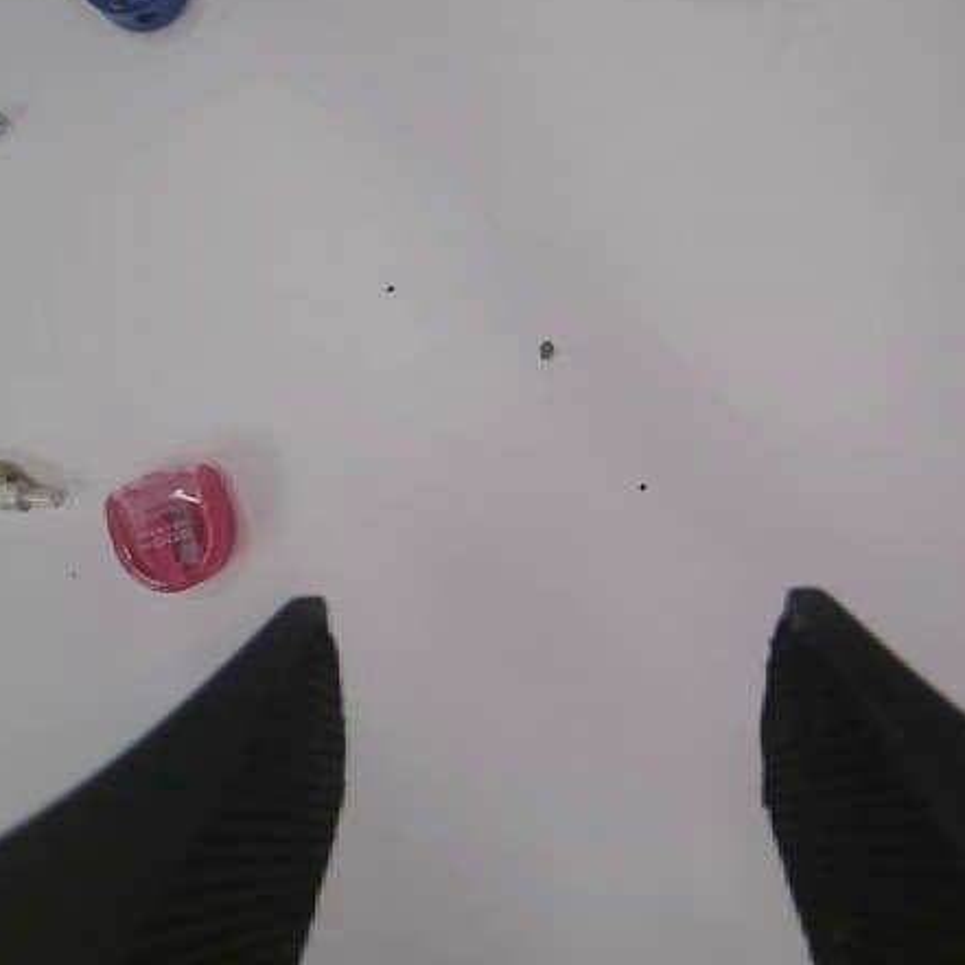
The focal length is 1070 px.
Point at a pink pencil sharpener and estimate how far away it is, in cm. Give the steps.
Location: (171, 517)
Edge pixels: (160, 474), (188, 586)
Apparent size = sqrt((188 - 160)^2 + (586 - 474)^2) = 115 px
Real size: about 3.9 cm
Distance from the camera = focal length * real size / apparent size = 1070 * 3.9 / 115 = 36.3 cm
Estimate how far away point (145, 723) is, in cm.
37.4
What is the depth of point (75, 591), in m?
0.38
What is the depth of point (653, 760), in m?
0.37
